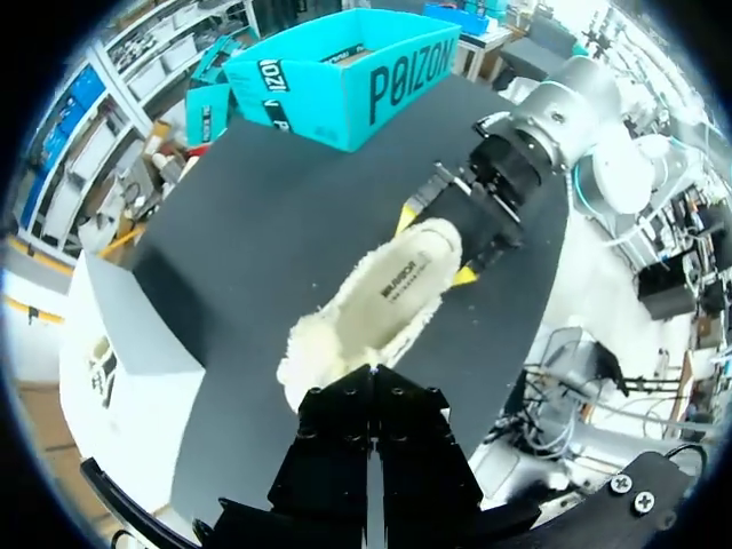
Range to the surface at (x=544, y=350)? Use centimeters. I'd estimate 83.5 cm.
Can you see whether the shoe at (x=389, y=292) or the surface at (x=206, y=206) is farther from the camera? The surface at (x=206, y=206) is further away.
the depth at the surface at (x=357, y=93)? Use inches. The surface at (x=357, y=93) sits about 9.7 in away.
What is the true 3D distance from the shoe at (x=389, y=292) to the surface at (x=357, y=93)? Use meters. Around 0.262 m, point to point.
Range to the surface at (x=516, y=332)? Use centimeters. About 28.1 cm from the camera.
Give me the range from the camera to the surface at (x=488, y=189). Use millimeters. I'd say 230 mm.
